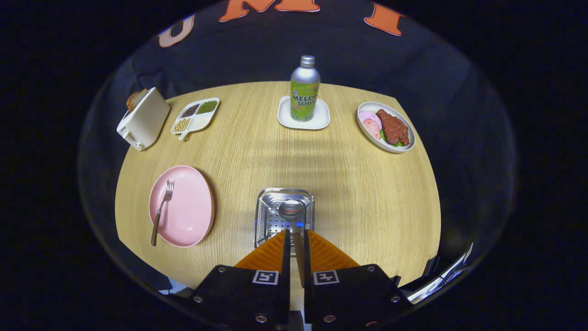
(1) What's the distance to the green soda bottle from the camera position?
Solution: roughly 240 mm
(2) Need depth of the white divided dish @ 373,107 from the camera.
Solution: roughly 393 mm
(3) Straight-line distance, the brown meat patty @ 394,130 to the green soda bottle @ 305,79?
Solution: roughly 280 mm
